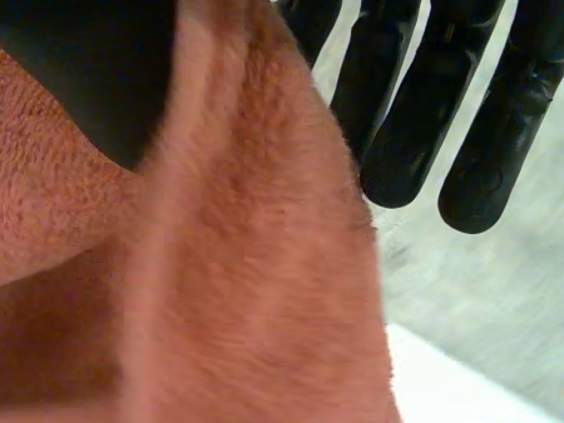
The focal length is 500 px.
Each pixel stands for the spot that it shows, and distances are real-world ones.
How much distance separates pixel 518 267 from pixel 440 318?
0.329 ft

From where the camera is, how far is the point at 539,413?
1.600 ft

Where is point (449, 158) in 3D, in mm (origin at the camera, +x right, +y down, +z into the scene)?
(180, -57, 520)

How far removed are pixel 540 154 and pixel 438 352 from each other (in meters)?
0.237

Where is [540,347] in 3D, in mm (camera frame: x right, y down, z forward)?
(272, 143, 495)

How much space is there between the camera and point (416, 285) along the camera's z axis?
54.3 centimetres

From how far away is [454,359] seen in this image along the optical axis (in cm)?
53.0

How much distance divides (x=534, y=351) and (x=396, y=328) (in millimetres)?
146

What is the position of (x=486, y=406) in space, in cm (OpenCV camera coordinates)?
(19.3, 18.4, 44.6)

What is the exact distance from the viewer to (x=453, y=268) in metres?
0.527

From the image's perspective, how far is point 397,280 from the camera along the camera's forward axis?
21.72 inches

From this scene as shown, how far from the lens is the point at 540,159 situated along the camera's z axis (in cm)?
48.5

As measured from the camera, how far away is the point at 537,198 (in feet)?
1.603

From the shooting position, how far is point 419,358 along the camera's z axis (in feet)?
1.604

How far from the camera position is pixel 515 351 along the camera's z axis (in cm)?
50.5

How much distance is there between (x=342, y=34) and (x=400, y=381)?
37.8cm
